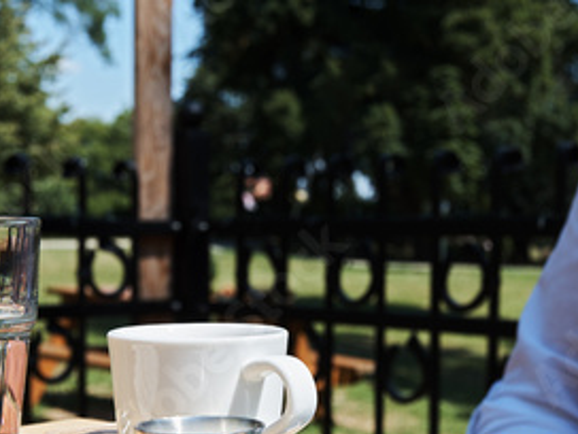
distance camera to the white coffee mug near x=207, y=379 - 631mm
